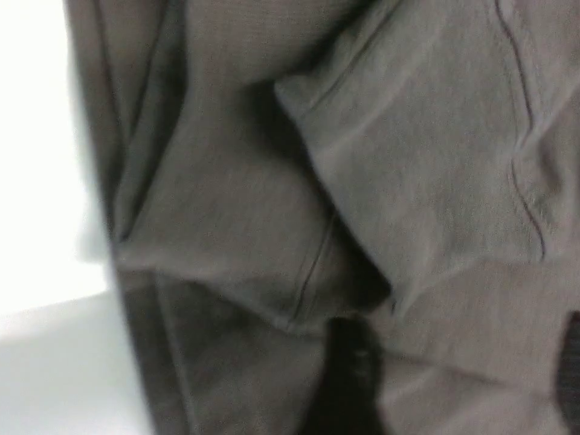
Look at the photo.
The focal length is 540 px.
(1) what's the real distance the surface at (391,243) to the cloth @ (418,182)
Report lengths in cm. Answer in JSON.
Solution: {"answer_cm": 2.1}
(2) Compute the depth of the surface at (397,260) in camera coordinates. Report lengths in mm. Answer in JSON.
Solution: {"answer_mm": 180}
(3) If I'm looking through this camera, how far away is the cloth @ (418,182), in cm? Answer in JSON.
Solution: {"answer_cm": 17.7}
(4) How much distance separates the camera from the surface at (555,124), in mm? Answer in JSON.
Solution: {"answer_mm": 192}
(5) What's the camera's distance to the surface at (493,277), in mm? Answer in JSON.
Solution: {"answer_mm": 202}
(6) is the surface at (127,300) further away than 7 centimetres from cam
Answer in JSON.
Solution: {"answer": true}
